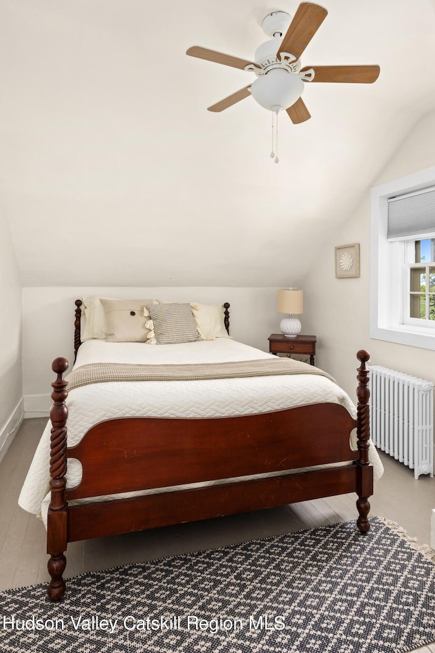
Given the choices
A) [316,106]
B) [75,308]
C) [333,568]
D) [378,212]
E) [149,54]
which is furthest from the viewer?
[75,308]

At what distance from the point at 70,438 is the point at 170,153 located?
6.91 feet

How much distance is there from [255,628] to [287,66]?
7.30ft

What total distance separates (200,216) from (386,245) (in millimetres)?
1557

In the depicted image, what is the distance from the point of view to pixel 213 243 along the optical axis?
399 centimetres

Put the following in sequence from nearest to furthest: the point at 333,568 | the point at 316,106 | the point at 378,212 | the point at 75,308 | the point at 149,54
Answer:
1. the point at 333,568
2. the point at 149,54
3. the point at 316,106
4. the point at 378,212
5. the point at 75,308

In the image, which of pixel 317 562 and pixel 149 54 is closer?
pixel 317 562

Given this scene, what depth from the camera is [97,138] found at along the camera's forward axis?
276 centimetres

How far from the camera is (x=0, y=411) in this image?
10.0ft

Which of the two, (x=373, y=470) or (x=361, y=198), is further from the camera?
(x=361, y=198)

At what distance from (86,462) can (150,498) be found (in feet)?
1.04

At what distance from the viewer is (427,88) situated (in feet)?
8.63

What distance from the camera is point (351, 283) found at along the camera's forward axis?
3795 millimetres

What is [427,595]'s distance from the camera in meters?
1.65

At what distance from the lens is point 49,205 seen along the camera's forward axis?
3254mm

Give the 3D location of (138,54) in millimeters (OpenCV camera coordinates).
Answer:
(-413, -1432, 2223)

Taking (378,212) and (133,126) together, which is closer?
(133,126)

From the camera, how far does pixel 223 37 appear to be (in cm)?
213

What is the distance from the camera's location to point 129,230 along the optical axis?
3662 millimetres

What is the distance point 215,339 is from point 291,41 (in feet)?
8.63

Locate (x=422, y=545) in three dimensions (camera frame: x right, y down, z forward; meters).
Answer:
(0.95, 1.02, 1.96)

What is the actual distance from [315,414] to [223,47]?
6.36 ft

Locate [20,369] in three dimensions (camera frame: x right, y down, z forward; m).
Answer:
(-1.82, 0.39, 3.90)
